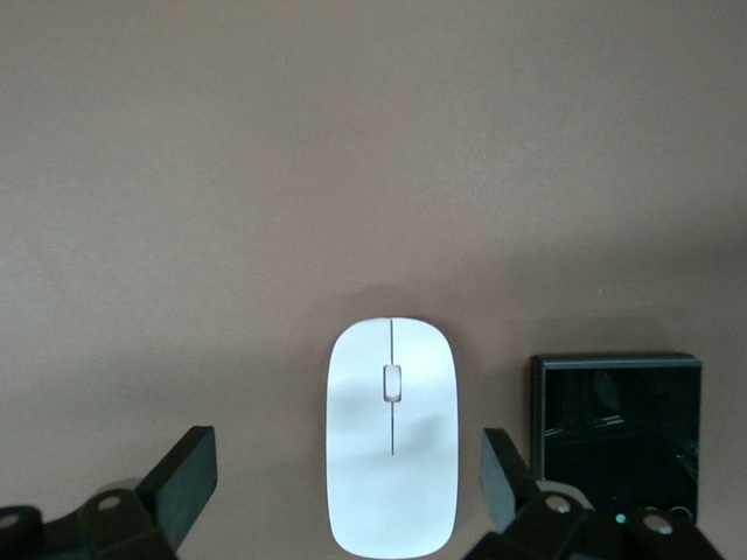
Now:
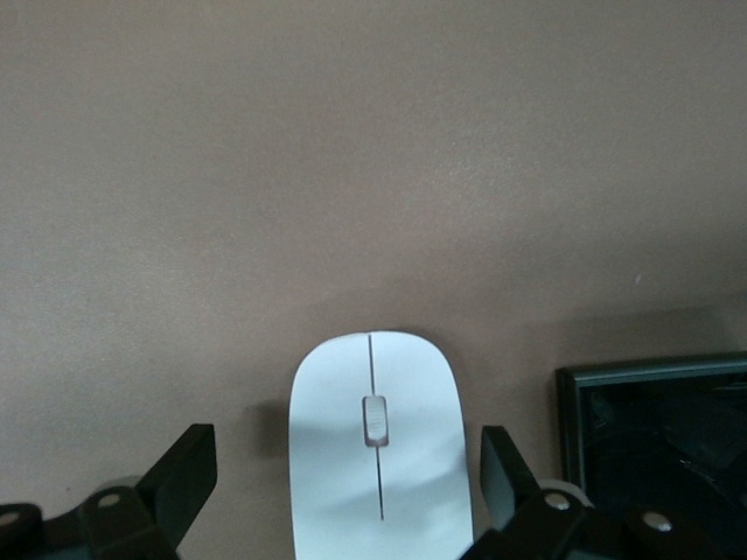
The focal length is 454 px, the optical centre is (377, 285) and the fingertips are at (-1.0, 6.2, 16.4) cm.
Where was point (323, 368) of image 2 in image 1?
[355, 342]
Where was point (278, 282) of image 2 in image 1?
[322, 275]
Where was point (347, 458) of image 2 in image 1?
[369, 411]
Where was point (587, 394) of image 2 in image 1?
[551, 375]
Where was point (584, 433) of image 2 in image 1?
[546, 403]
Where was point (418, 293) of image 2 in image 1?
[430, 290]
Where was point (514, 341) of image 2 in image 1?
[500, 332]
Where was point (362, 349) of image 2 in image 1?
[385, 330]
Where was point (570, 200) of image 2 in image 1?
[553, 222]
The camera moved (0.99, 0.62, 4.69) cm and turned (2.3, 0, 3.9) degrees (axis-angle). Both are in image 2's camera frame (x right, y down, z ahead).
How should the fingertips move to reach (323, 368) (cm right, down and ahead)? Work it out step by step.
Match in image 1: (355, 342)
Lens distortion: small
With the camera's turn undone = (355, 342) rotated by (-2.3, 0, -3.9) degrees = (359, 362)
Parallax in x = 359 - 323 = 36 px
Pixels from centre = 359 - 377 = -18 px
Depth = (focal length * move right - pixels from centre * move ahead) / parallax = (454 * 0.99 - (-18) * 4.69) / 36 = (449.46 - (-84.42)) / 36 = 533.88 / 36 = 14.8 cm
Right of the camera = (x - centre x) * depth / focal length = (323 - 377) * 14.8 / 454 = -1.8 cm
Down from the camera = (y - centre y) * depth / focal length = (368 - 285) * 14.8 / 454 = 2.7 cm
From the fingertips = (right, down, depth) - fingertips = (-1.8, 2.7, 14.8) - (-1.0, 6.2, 16.4) = (-0.8, -3.5, -1.6) cm
Would the fingertips close on that exact spot? no
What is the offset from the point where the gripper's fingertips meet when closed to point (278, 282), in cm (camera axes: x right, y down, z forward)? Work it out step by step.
Match in image 1: (322, 275)
Lens distortion: small
With the camera's turn undone = (322, 275) rotated by (-2.3, 0, -3.9) degrees = (322, 297)
Parallax in x = 322 - 278 = 44 px
Pixels from centre = 322 - 377 = -55 px
Depth = (focal length * move right - pixels from centre * move ahead) / parallax = (454 * 0.99 - (-55) * 4.69) / 44 = (449.46 - (-257.95)) / 44 = 707.41 / 44 = 16.1 cm
Right of the camera = (x - centre x) * depth / focal length = (278 - 377) * 16.1 / 454 = -3.5 cm
Down from the camera = (y - centre y) * depth / focal length = (282 - 285) * 16.1 / 454 = -0.1 cm
From the fingertips = (right, down, depth) - fingertips = (-3.5, -0.1, 16.1) - (-1.0, 6.2, 16.4) = (-2.5, -6.3, -0.3) cm
Would the fingertips close on that exact spot? no
